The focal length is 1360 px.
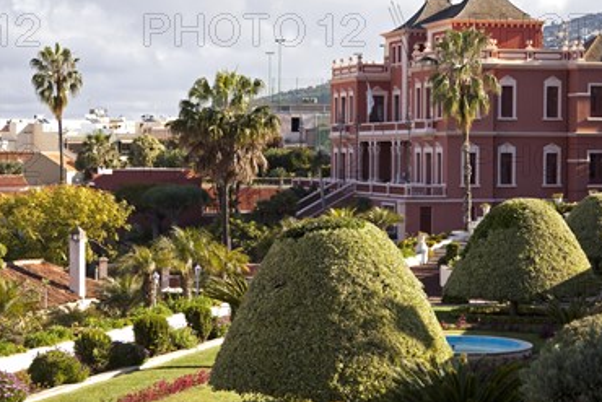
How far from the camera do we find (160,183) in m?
79.1

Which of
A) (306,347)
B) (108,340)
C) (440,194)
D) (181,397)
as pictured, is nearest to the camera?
(306,347)

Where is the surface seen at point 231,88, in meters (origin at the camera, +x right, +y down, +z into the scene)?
(-2.84, -4.61, 55.77)

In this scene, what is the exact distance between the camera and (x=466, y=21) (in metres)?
70.8

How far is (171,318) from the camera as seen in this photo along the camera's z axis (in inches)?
1248

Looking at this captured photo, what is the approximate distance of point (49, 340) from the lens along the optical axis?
26.7 m

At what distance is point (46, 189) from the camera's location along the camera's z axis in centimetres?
5798

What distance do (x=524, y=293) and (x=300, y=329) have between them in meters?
13.4

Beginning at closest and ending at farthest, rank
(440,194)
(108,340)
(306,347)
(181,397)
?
1. (306,347)
2. (181,397)
3. (108,340)
4. (440,194)

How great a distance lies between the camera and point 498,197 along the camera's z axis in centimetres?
6855

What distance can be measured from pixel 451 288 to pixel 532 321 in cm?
206

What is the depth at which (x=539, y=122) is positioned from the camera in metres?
68.6

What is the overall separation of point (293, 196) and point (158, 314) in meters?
47.0

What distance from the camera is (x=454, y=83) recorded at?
60383 millimetres

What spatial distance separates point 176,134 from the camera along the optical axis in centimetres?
5723

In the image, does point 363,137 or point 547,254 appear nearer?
point 547,254

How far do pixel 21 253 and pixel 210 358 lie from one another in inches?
1130

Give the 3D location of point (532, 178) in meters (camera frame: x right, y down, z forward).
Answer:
(11.76, -1.16, 68.93)

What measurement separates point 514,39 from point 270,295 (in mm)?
55469

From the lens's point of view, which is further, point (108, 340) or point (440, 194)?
point (440, 194)

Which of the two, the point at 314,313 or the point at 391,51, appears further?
the point at 391,51

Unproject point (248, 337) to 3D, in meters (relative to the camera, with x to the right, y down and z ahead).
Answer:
(-0.73, 1.89, 18.75)

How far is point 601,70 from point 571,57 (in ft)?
5.33
